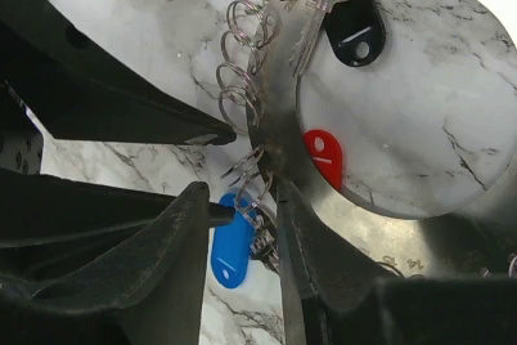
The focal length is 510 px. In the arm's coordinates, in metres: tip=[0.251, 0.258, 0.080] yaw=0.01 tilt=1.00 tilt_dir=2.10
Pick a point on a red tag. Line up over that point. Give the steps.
Red tag: pixel (323, 146)
Where the gripper would land: (349, 167)
Gap right in the image ≈ -0.011 m
Gap up in the image ≈ 0.008 m
Image right, in the arm's axes = (cos(yaw), sin(yaw)) = (cos(0.01), sin(0.01)) = (1.000, 0.010)
Image up, in the arm's axes = (-sin(yaw), cos(yaw)) = (-0.010, 1.000)
Move = gap right * image right + gap up * image up = -0.011 * (1.000, 0.010) + 0.008 * (-0.010, 1.000) = (-0.011, 0.008) m
Goal = tip + move = (0.251, 0.258) + (-0.011, 0.008) = (0.240, 0.266) m
Distance to move = sqrt((-0.011)^2 + 0.008^2) = 0.014 m
Lined up already (within 0.02 m)? 0.014 < 0.02, so yes
